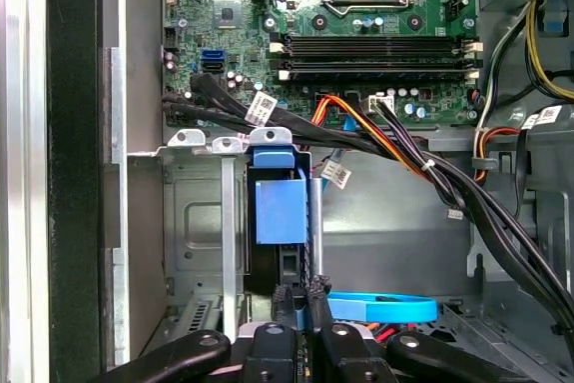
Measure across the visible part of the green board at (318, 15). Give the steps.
Physical size ≈ 24.3 cm
Opposite edges: (165, 15), (474, 15)
Size in the image = 474 - 165 = 309 px
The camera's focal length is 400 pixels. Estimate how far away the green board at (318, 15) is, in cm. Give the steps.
Depth = focal length × physical size / size in the image = 400 × 24.3 / 309 = 31.5 cm
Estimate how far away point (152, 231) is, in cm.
27.1
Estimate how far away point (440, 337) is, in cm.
27.6
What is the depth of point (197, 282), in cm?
31.1
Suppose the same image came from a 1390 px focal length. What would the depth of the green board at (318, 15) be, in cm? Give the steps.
Depth = focal length × physical size / size in the image = 1390 × 24.3 / 309 = 109.3 cm
